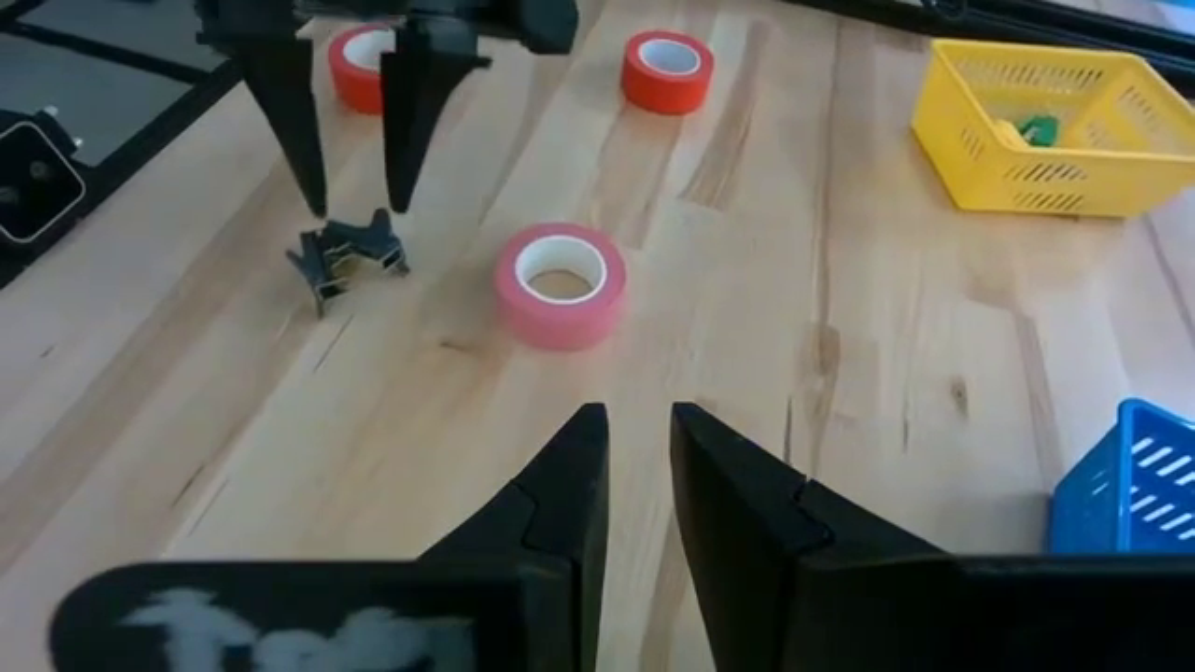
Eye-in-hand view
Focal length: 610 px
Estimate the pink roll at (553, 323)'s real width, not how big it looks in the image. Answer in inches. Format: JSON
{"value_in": 2.3}
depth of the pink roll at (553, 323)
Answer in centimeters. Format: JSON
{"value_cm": 27.4}
